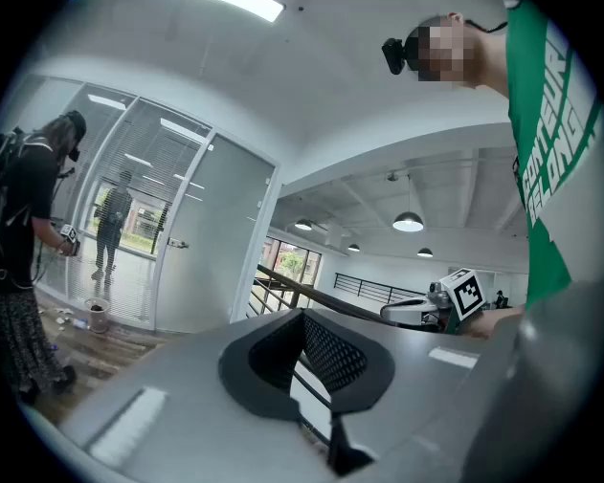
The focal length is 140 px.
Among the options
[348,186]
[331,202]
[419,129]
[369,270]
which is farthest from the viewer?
[369,270]

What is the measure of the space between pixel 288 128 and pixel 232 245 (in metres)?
1.856

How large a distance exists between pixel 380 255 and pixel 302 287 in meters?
6.150

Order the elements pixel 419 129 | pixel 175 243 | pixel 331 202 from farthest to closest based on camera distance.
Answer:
pixel 331 202
pixel 175 243
pixel 419 129

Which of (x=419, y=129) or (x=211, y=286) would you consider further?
(x=211, y=286)

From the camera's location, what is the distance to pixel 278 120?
1687 millimetres

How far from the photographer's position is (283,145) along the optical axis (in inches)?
70.92

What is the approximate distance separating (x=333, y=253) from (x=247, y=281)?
6.106 metres

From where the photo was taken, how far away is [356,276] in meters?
6.572

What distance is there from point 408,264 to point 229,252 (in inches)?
254.74

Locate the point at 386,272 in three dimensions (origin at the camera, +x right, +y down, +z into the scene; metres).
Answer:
(3.691, 1.361, 5.742)

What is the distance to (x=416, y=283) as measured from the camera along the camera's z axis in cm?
474.8

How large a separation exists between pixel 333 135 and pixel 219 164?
4.479 ft

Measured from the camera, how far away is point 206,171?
1291mm

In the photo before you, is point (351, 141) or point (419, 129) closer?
point (419, 129)

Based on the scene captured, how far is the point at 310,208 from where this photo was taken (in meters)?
5.437

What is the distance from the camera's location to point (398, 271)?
539.1 centimetres

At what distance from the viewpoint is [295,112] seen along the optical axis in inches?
69.52

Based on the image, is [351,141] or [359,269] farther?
[359,269]

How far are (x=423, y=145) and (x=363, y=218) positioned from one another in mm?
4737

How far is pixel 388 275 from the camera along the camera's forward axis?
18.457 ft

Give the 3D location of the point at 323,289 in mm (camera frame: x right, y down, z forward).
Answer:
(1046, 2393, 6952)

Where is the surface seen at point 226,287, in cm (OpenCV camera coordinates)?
(-87.3, 53.5, 152.0)
